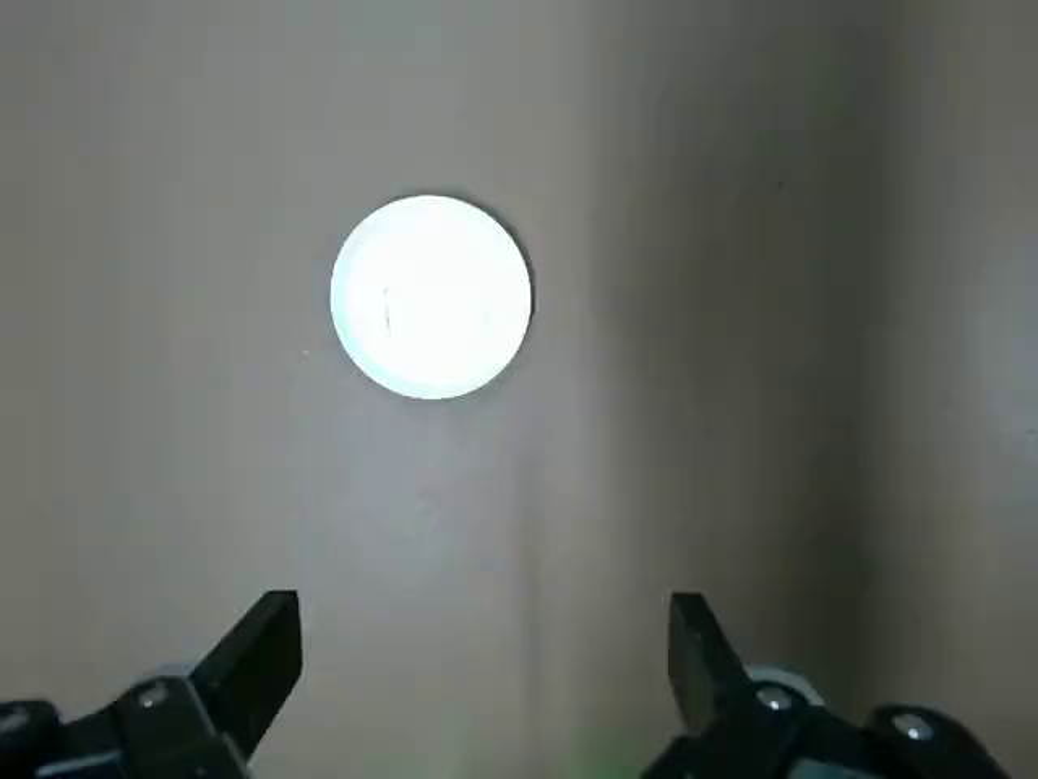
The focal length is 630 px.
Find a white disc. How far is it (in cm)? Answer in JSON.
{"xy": [430, 276], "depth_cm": 59.1}
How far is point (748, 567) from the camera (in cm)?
63.3
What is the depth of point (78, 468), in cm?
62.4
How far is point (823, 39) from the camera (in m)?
0.559
